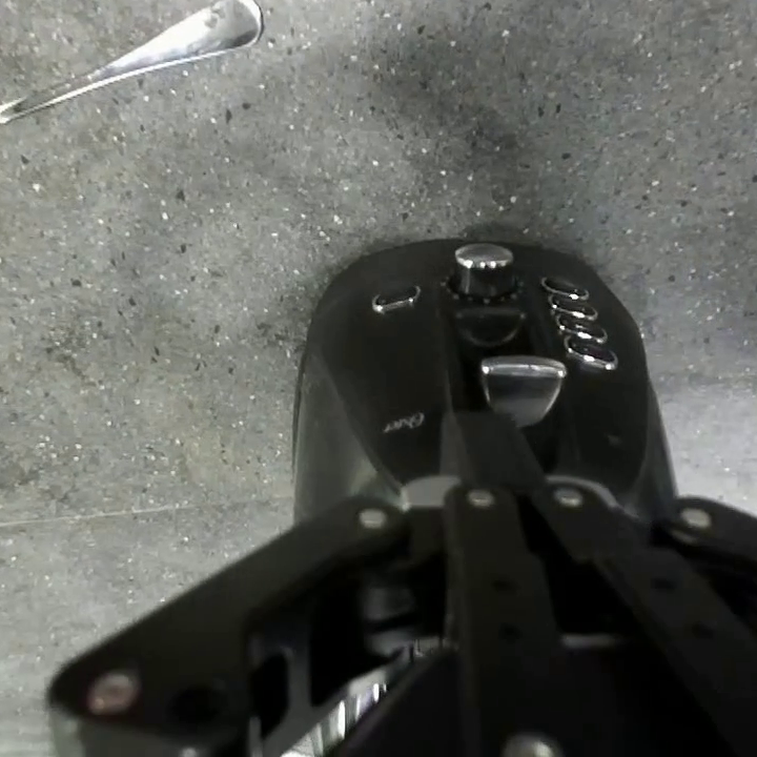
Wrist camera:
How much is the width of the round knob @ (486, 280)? About 2.2 centimeters across.
